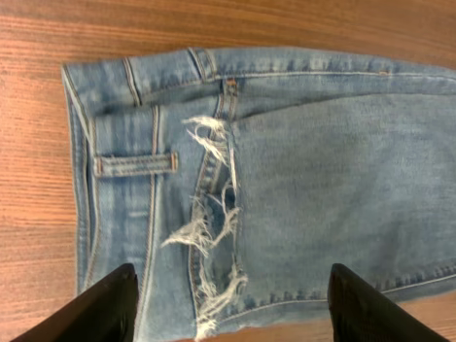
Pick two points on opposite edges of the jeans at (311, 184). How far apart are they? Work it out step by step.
True size ~ 24.5 cm
Edges: (302, 49), (320, 317)
Size in the image = sqrt((320 - 302)**2 + (317 - 49)**2) = 269 px
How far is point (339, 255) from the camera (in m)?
0.290
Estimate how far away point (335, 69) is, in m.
0.258
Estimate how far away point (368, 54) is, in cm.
27.1
